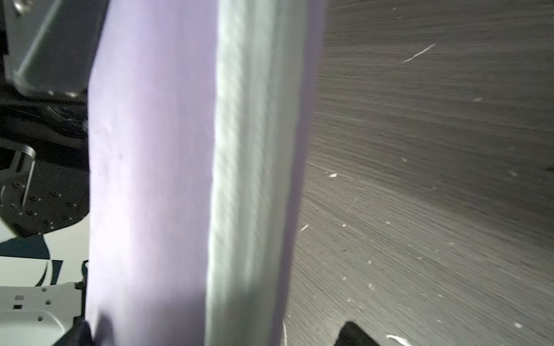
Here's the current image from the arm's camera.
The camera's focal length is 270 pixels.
- Give me the depth of the surface at (505, 318). No need to be exact.
- 183 millimeters
- depth from camera for the surface at (461, 338)
No need to be exact.
- 193 millimeters
- I wonder if the surface at (502, 1) is further away from the camera than the surface at (54, 55).
- yes
- What's the camera's distance to the surface at (429, 152)? No need to be exact.
- 231 millimeters
- As seen in the photo, which lies farther from the camera: the surface at (29, 186) or the surface at (473, 161)?
- the surface at (473, 161)
- What is the true 3D distance from the surface at (429, 152) to the surface at (54, 55)? No need to be exact.
- 240 millimeters
- Quick check: how far is the surface at (461, 338) from the surface at (502, 1)? No need to be exact.
- 213 millimeters
